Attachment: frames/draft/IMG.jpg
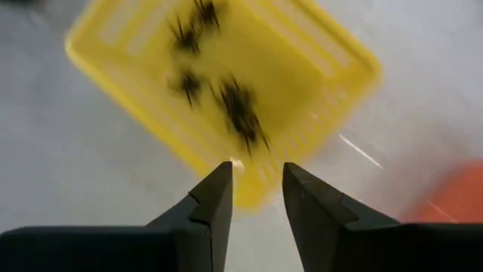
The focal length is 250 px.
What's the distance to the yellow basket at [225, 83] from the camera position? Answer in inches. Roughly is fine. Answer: 7 inches.
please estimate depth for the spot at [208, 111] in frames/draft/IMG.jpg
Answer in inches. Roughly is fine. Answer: 8 inches.
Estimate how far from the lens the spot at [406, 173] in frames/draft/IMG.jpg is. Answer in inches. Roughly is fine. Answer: 7 inches.
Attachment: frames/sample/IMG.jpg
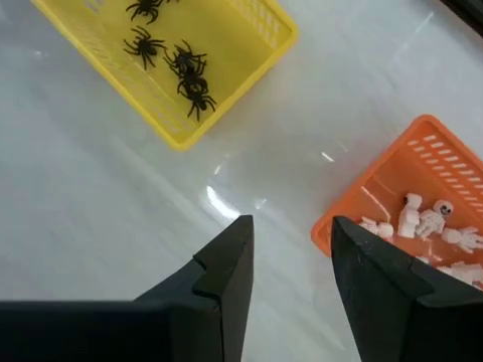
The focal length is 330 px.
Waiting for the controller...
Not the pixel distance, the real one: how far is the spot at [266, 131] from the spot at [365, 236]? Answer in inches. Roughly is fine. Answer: 8 inches.
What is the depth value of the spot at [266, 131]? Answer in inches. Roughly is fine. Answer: 11 inches.
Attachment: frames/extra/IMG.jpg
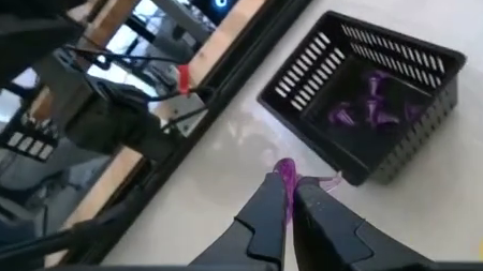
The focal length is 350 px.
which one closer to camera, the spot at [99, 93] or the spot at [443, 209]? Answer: The spot at [443, 209].
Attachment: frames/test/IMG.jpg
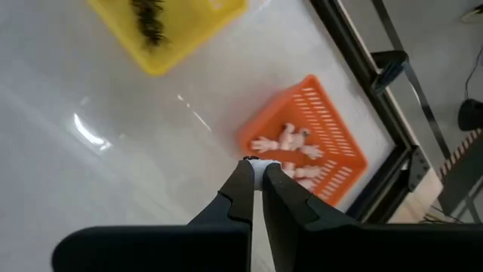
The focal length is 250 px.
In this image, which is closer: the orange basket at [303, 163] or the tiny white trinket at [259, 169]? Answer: The tiny white trinket.
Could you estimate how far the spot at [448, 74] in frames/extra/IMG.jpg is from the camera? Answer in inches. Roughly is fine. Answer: 8 inches.
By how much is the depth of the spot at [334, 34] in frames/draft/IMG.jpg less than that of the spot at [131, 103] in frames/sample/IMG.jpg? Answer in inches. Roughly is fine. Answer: 4 inches.
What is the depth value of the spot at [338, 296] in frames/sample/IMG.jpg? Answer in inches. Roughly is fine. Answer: 11 inches.
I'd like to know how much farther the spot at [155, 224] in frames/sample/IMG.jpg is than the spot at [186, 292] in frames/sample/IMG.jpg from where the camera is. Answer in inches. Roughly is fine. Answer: 9 inches.
